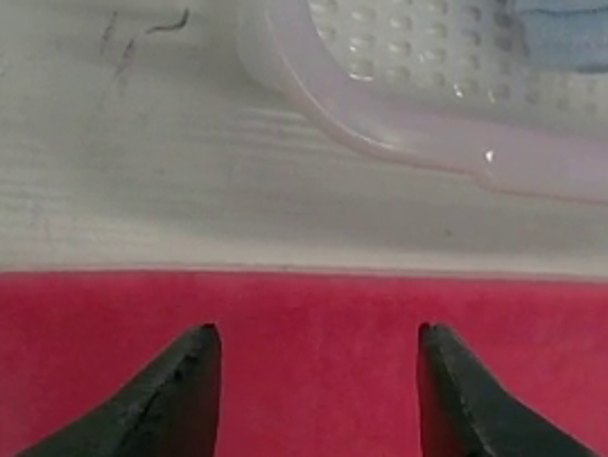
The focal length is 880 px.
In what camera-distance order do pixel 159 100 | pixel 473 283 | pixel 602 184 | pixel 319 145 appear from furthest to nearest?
pixel 473 283, pixel 319 145, pixel 159 100, pixel 602 184

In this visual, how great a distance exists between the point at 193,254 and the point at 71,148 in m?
0.050

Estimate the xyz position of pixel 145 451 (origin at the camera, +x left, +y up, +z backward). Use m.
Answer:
(0.016, -0.023, -0.094)

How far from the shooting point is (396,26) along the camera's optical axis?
0.321 meters

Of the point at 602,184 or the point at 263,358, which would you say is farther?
the point at 263,358

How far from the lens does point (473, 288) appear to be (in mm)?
323

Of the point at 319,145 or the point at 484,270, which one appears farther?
the point at 484,270

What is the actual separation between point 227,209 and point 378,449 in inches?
3.81

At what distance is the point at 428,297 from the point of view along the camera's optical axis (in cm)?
31.4

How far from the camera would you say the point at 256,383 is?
0.935ft

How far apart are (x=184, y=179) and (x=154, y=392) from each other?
17.6 centimetres

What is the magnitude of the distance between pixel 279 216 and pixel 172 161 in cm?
4.0

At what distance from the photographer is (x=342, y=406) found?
29.8 centimetres

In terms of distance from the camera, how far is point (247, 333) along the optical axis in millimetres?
284

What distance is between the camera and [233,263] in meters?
0.290

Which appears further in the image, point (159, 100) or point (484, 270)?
point (484, 270)

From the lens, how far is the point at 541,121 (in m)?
0.352

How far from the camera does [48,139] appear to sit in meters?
0.265

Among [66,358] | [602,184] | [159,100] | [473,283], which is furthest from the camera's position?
[473,283]

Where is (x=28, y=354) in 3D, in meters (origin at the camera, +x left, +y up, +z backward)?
(0.077, -0.035, -0.254)

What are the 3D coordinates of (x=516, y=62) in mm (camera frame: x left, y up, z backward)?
(-85, 66, -345)

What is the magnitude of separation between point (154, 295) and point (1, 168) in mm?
58
